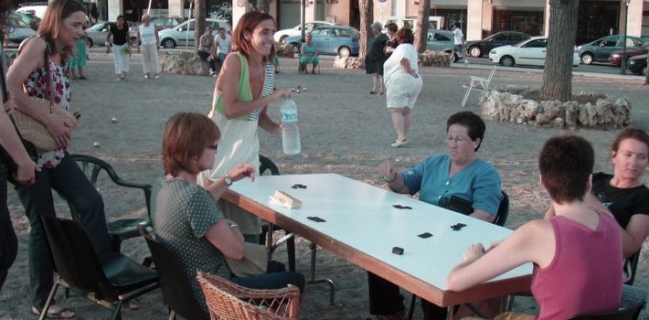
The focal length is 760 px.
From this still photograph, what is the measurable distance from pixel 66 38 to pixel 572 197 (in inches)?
97.4

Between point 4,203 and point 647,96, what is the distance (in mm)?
16863

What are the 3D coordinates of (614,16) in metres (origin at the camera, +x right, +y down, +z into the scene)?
(16.11, -7.99, 42.16)

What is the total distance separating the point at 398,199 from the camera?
3.94 metres

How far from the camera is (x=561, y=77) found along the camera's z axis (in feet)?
40.5

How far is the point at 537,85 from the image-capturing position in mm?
19493

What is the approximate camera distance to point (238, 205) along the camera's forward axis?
3896mm

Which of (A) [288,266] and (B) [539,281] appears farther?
(A) [288,266]

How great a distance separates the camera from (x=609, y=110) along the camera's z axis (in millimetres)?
11872

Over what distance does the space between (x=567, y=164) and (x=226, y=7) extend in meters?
46.1

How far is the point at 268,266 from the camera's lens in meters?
3.50

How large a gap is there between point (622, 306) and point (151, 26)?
15674 mm

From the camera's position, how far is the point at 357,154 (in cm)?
911

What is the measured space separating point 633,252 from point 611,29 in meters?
41.9

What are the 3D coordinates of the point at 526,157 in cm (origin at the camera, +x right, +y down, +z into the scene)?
(244, -3, 917)

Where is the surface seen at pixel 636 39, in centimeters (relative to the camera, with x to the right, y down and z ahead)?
(1229, -473, 2992)

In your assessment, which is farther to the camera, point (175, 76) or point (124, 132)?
point (175, 76)

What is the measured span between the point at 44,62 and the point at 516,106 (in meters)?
9.71

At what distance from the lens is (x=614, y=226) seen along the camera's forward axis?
251cm

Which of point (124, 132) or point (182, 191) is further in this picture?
point (124, 132)

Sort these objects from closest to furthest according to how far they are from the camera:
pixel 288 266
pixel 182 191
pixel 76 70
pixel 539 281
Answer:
pixel 539 281 → pixel 182 191 → pixel 288 266 → pixel 76 70

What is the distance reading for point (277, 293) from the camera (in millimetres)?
2492

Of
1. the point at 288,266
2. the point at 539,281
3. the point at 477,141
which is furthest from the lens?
the point at 288,266
